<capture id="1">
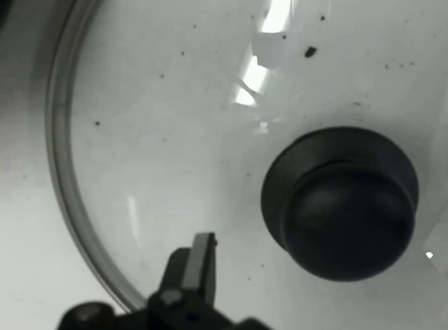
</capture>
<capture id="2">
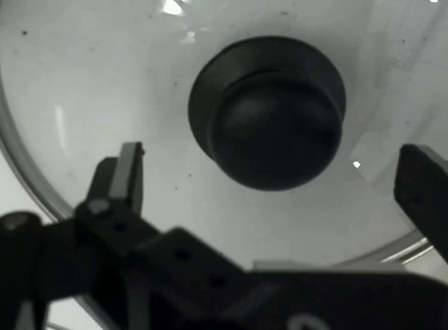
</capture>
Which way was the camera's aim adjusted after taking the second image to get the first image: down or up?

Up.

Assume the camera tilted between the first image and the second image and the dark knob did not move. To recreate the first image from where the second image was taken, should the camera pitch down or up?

Up.

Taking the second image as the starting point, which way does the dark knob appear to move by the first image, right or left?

Right.

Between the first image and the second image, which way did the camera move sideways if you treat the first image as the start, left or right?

Right.

